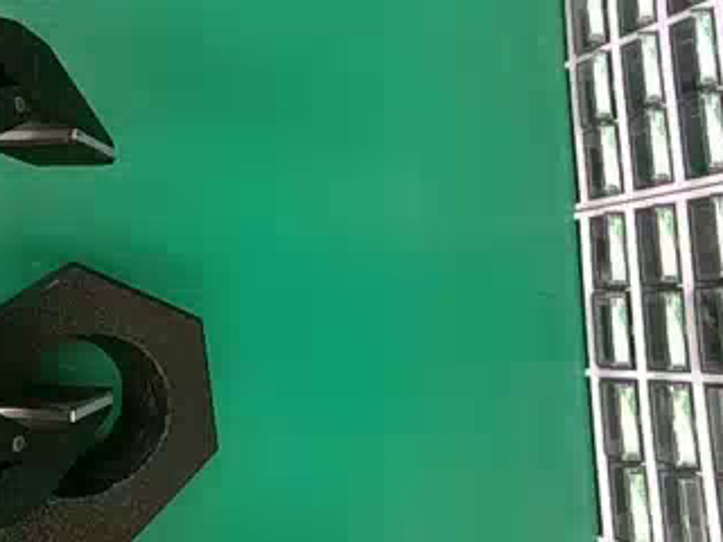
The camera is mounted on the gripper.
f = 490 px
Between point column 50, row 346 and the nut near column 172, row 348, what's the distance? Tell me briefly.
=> About 3.8 centimeters.
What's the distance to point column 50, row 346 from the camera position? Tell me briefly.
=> Roughly 14.2 centimeters.
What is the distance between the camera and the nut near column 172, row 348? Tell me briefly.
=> 16.7 centimeters from the camera.
